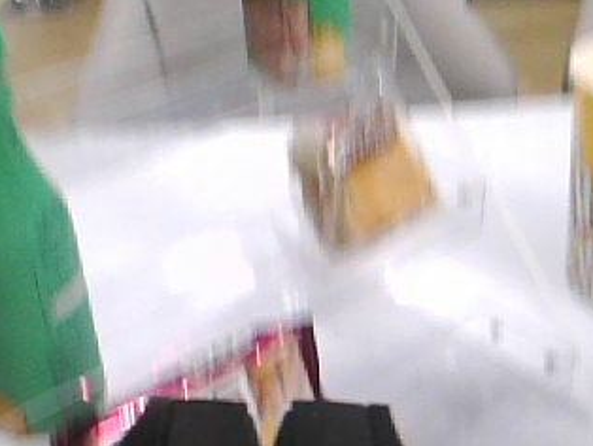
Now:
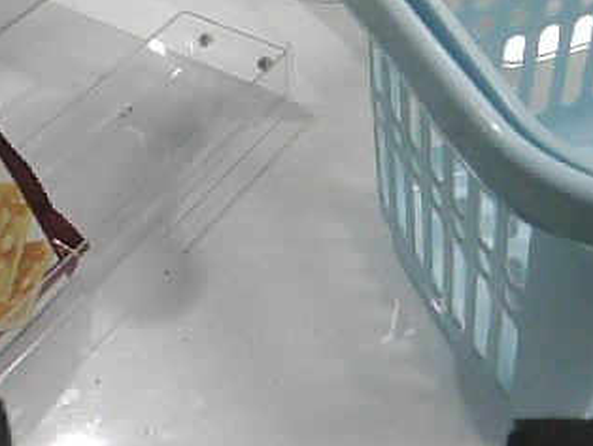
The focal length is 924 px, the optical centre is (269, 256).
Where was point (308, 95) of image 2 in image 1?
[591, 397]
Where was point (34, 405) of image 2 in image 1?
out of view
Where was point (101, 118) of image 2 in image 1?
[393, 381]
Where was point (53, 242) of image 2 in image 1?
out of view
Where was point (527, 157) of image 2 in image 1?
out of view
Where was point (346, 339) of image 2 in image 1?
out of view
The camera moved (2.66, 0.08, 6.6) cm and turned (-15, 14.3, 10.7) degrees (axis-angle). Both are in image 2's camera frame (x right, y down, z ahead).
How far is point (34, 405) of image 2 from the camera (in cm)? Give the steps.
In image 1: out of view, so can't triangulate
Depth by eye ≈ 42.5 cm
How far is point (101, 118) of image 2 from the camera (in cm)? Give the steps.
In image 1: (393, 381)
Lens distortion: small
Without the rotation = (393, 381) rotated by (15, -14.3, -10.7) degrees = (159, 134)
Disparity in x = 159 - 101 = 58 px
Pixels from centre = 159 - 269 = -110 px
Depth = (focal length × move right - pixels from centre × move ahead) / disparity = (924 × 2.66 - (-110) × 6.6) / 58 = (2457.84 - (-726)) / 58 = 3183.84 / 58 = 54.9 cm
